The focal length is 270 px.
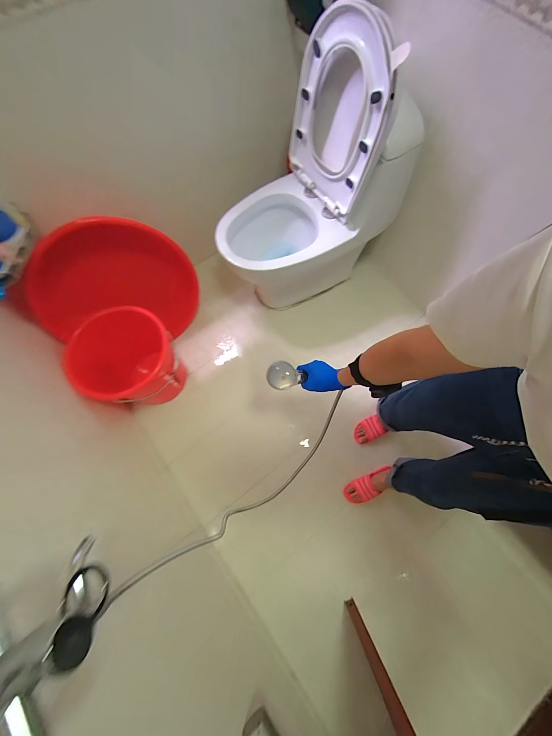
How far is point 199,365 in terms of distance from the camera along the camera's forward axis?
128.9 centimetres

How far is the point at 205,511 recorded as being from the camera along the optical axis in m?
1.052

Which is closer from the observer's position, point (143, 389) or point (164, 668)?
point (164, 668)

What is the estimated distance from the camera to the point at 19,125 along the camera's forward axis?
1039 mm

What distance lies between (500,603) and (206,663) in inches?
46.23

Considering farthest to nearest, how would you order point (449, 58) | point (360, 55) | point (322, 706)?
point (322, 706) → point (360, 55) → point (449, 58)

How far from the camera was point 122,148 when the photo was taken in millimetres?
1145

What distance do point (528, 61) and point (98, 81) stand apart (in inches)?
46.62

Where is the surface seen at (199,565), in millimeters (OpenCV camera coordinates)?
(-264, 699, 922)

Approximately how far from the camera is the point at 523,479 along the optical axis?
1.448 feet

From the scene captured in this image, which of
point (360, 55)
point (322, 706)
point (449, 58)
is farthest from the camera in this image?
point (322, 706)

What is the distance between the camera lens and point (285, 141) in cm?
119.6

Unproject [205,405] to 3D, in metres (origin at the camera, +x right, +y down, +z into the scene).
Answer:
(-0.300, 0.171, 1.177)

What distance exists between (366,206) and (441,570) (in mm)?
1527

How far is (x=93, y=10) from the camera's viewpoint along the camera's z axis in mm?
744

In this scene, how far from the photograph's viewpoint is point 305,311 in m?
1.488

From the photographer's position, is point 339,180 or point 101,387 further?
point 101,387

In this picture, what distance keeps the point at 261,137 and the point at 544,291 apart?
4.307 ft

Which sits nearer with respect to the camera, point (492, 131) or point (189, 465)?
point (492, 131)

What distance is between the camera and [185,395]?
1190 mm

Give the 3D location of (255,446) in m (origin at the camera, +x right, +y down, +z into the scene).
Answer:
(-0.084, 0.352, 1.162)

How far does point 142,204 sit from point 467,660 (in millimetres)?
2446

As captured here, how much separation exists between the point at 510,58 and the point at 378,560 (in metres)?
1.607
